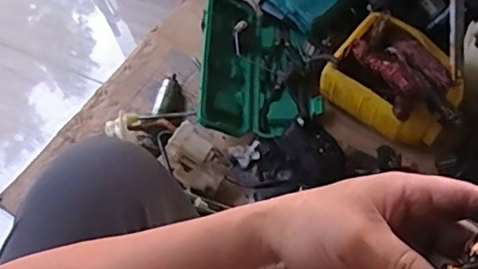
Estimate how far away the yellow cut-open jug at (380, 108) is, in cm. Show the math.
Opposite edges: (327, 62), (438, 136)
Real size: about 22.5 cm
Size in the image = sqrt((438 - 327)^2 + (136 - 62)^2) = 133 px
Focal length: about 520 px
Depth = focal length * real size / size in the image = 520 * 22.5 / 133 = 88.0 cm
